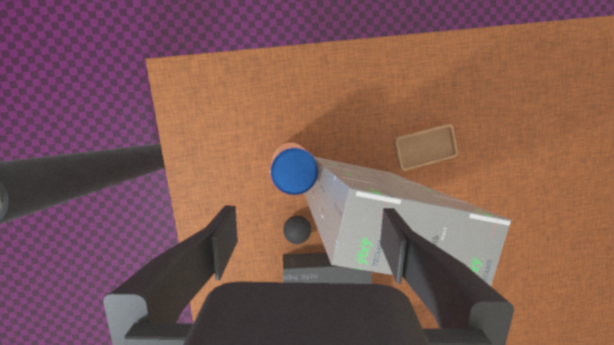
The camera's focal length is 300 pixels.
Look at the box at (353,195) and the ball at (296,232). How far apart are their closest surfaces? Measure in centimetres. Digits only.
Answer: 3.2
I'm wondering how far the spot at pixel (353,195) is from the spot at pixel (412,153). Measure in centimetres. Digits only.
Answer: 29.5
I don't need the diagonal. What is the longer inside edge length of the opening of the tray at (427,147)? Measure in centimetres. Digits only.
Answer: 8.6
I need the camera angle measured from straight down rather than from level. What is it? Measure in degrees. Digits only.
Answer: 9
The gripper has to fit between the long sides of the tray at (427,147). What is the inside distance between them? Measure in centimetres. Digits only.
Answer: 4.5
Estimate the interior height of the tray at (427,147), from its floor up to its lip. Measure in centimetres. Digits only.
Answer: 0.8
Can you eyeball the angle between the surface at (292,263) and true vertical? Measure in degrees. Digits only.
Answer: 0
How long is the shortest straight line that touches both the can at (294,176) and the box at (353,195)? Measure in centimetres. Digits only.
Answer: 0.4
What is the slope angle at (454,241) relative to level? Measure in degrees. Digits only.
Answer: 0
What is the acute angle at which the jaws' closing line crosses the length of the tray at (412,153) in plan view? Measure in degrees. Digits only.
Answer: 15
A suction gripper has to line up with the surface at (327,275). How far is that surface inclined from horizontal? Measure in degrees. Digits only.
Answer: 0
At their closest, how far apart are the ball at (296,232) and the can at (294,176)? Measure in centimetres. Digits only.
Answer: 5.5
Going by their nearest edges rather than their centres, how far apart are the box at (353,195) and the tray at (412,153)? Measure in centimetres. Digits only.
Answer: 1.6
